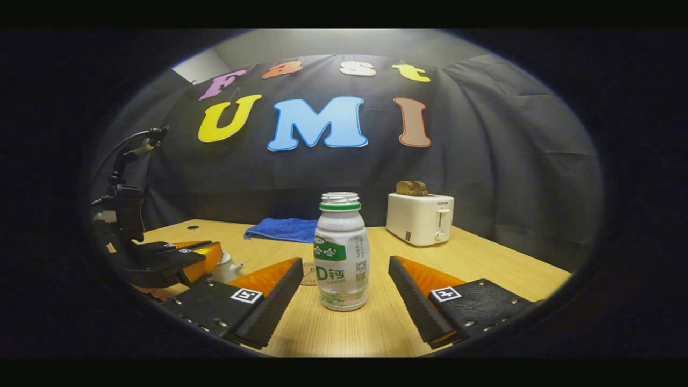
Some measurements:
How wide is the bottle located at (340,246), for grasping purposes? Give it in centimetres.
I'd estimate 5.5 centimetres.
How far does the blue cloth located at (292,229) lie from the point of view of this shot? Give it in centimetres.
I'd say 53.0 centimetres.
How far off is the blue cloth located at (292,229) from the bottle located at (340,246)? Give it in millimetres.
Straight line: 398 millimetres.
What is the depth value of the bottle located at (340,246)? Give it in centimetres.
Approximately 16.1 centimetres.
